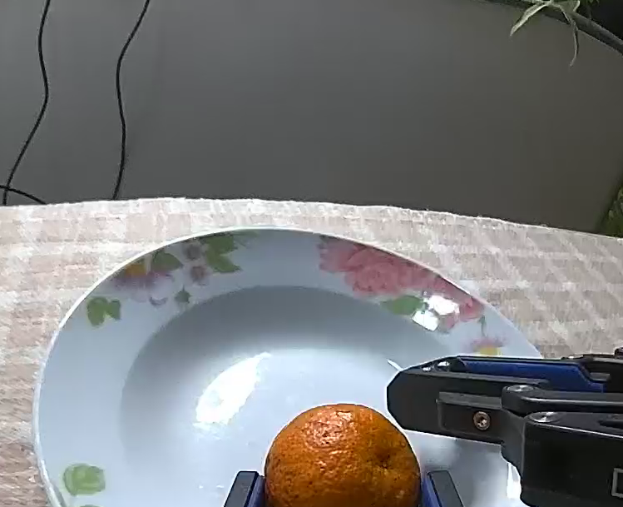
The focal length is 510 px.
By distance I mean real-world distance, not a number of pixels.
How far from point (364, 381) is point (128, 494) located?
10.4 cm

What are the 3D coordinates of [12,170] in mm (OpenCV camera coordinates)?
(-327, -106, 491)

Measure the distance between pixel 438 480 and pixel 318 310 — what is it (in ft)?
0.370

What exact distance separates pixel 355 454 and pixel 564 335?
0.211 meters

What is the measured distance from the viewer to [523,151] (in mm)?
708

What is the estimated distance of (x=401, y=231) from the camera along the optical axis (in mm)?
323

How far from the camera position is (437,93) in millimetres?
619

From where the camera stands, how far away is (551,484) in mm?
77

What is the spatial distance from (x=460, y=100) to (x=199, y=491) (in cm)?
60.8

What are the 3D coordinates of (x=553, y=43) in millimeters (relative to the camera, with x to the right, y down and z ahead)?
(323, -307, 613)

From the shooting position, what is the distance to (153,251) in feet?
0.622

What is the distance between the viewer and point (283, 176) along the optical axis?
2.057 ft

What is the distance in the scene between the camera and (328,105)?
0.592 m

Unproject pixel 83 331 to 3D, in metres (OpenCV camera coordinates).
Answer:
(-0.074, 0.022, 0.152)

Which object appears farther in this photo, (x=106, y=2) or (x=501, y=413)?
(x=106, y=2)

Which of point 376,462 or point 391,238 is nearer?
point 376,462

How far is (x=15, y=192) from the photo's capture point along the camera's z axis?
504 mm

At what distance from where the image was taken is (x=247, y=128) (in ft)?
1.903

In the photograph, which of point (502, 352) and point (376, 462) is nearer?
point (376, 462)

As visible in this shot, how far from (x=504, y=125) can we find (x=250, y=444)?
2.094 ft

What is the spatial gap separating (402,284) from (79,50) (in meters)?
0.432

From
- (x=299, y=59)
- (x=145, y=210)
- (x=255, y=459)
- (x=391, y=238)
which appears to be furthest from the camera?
(x=299, y=59)

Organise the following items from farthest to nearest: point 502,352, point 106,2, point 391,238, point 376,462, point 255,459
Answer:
point 106,2 > point 391,238 > point 502,352 > point 255,459 > point 376,462
